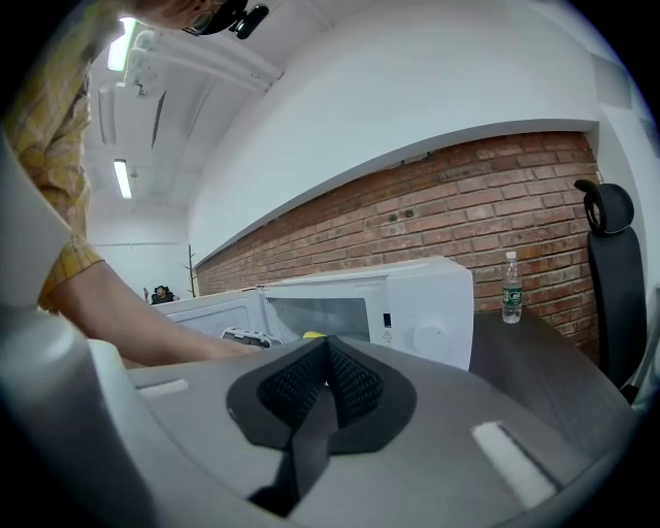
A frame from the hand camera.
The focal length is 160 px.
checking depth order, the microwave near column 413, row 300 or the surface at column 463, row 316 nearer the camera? The surface at column 463, row 316
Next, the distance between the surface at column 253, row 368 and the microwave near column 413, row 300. Approx. 0.165 metres
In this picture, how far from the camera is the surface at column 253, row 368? Approx. 0.062 metres
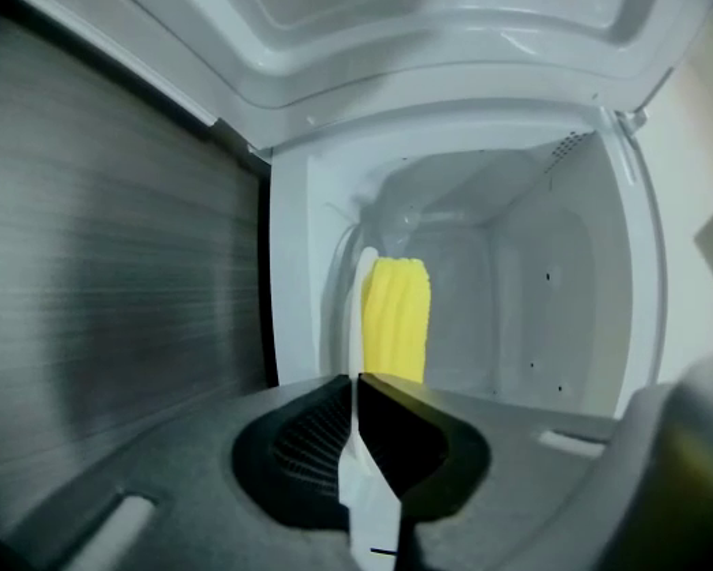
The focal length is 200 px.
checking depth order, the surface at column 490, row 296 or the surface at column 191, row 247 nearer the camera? The surface at column 191, row 247
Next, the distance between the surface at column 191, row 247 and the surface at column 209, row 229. Approx. 0.014 metres
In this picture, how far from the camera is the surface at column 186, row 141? Approx. 0.067 metres
